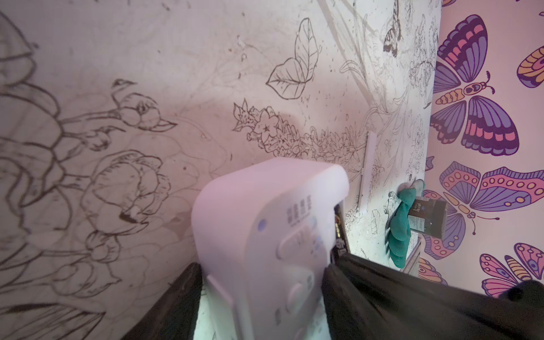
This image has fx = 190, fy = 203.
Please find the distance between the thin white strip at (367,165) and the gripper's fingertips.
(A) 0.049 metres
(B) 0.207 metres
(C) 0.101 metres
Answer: (B) 0.207 metres
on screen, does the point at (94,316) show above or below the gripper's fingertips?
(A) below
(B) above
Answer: (A) below
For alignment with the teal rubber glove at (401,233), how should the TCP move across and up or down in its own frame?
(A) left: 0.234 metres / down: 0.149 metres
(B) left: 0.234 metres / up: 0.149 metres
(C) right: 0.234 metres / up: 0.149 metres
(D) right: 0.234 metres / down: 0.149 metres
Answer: (D) right: 0.234 metres / down: 0.149 metres
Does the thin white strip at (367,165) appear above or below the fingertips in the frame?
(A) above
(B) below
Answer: (A) above
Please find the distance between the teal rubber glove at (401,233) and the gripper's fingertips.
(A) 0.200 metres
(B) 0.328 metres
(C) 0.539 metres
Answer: (B) 0.328 metres
